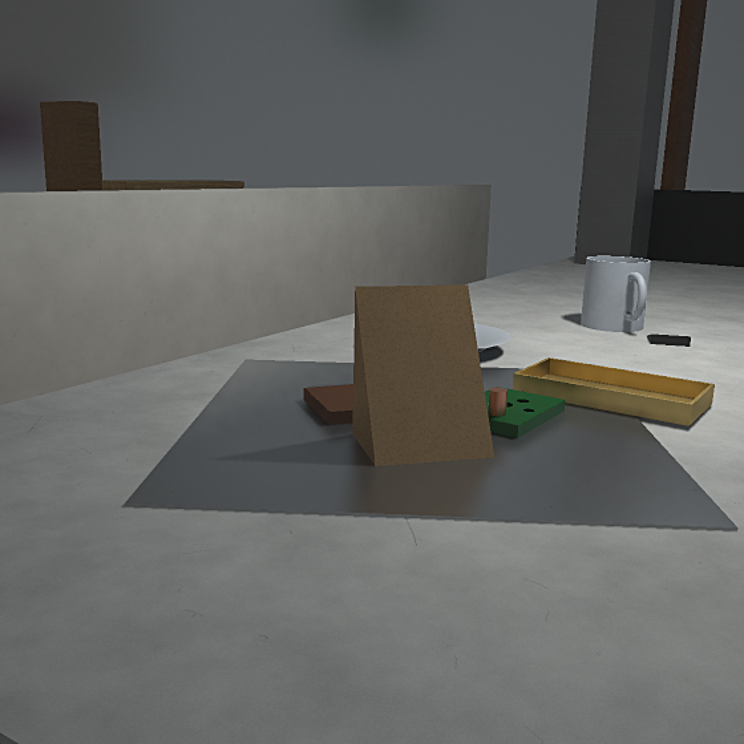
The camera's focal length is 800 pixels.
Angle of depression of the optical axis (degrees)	14°
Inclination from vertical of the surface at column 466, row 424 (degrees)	31°
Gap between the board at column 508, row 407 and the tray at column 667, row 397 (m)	0.023 metres
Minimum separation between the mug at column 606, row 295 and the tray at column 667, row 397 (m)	0.260 metres
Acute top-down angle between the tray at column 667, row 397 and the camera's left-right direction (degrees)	34°
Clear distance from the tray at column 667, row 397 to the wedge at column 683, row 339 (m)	0.233 metres
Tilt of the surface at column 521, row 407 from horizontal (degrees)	2°
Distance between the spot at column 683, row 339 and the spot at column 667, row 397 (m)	0.269 metres
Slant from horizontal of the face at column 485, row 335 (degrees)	22°
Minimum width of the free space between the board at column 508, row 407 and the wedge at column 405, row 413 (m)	0.006 metres
